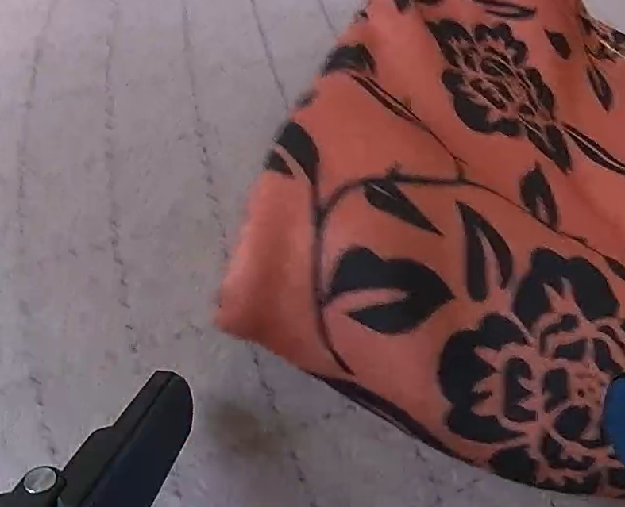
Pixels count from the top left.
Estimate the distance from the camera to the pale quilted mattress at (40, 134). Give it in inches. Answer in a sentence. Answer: The z-distance from the camera to the pale quilted mattress at (40, 134) is 6.3 inches.
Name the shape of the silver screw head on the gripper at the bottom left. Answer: Round
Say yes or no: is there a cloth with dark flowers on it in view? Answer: Yes
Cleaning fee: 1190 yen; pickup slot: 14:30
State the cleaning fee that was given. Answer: The cleaning fee is 1190 yen.
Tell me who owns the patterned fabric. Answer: Can't tell from the photo
